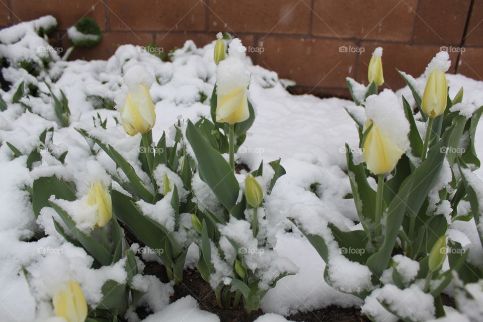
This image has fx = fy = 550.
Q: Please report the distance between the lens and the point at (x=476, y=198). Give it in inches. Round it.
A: It's 25 inches away.
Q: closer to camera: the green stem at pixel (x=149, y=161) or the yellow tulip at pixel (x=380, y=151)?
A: I'd say the yellow tulip.
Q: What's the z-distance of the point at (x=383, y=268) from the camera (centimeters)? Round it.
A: Depth: 66 centimeters.
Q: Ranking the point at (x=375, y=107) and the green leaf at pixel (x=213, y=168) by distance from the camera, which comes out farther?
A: The green leaf at pixel (x=213, y=168), I'd say.
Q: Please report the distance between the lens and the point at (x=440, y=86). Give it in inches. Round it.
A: 28 inches from the camera.
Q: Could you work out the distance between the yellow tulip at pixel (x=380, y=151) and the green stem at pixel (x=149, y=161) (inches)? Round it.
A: Straight line: 12 inches.
